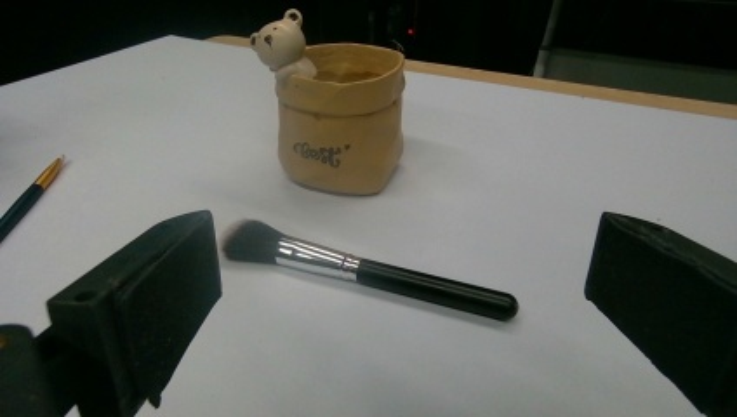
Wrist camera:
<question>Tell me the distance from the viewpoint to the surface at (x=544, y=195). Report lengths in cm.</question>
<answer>The depth is 24.0 centimeters.</answer>
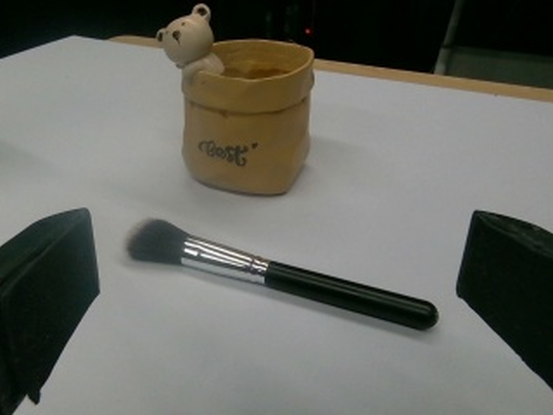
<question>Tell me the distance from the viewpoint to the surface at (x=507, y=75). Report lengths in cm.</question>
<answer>The depth is 147.4 centimeters.</answer>
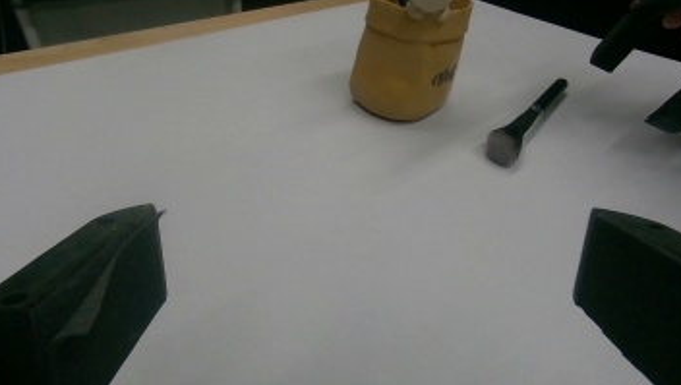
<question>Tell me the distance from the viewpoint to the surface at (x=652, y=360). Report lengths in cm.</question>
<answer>The depth is 7.5 centimeters.</answer>
